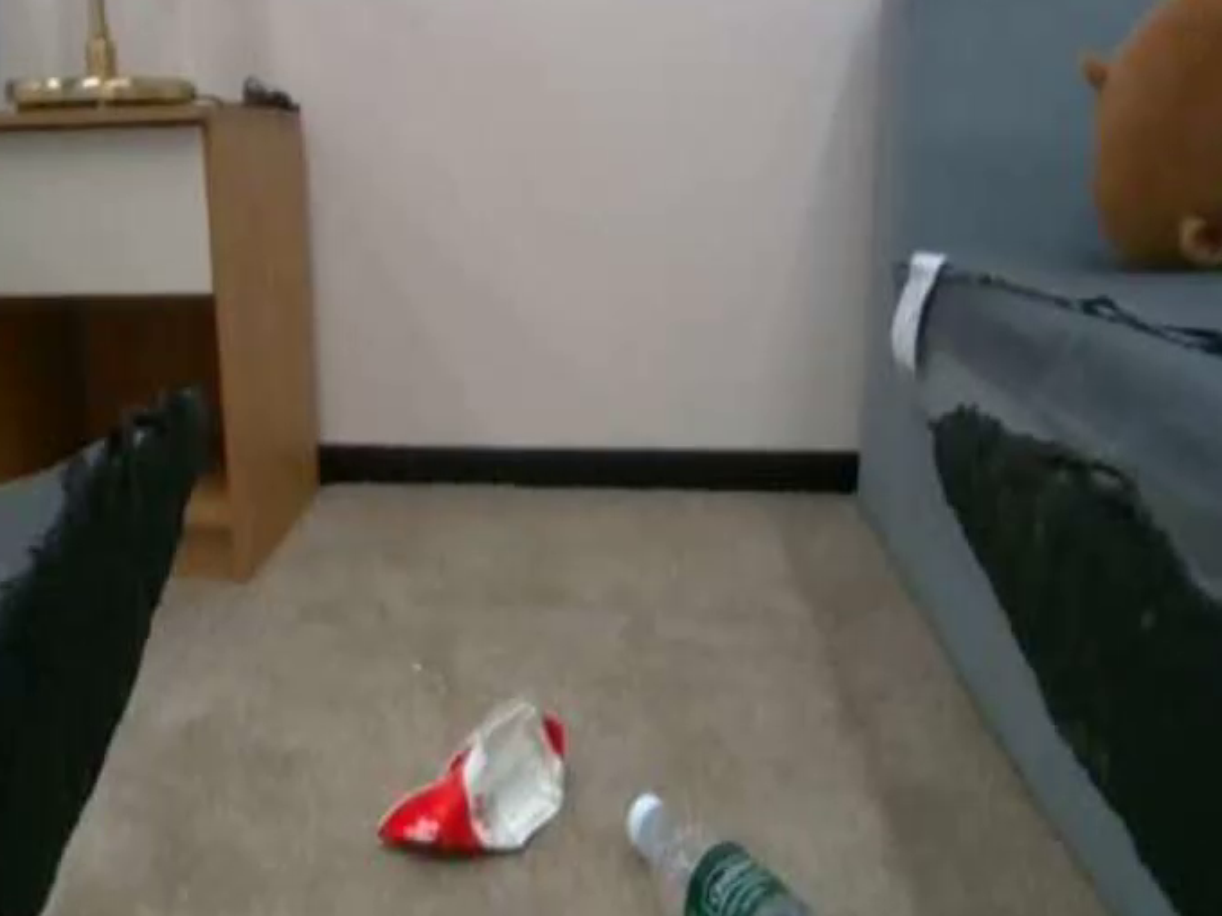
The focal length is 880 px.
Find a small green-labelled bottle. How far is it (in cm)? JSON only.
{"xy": [731, 900], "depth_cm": 56.4}
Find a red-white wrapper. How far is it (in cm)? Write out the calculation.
Location: (474, 803)
Edge pixels: (432, 852), (562, 727)
Apparent size = sqrt((562 - 432)^2 + (852 - 727)^2) = 180 px
Real size: about 14.3 cm
Distance from the camera = focal length * real size / apparent size = 880 * 14.3 / 180 = 69.9 cm
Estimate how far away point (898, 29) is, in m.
1.125
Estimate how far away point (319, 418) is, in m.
1.411
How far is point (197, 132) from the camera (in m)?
1.010
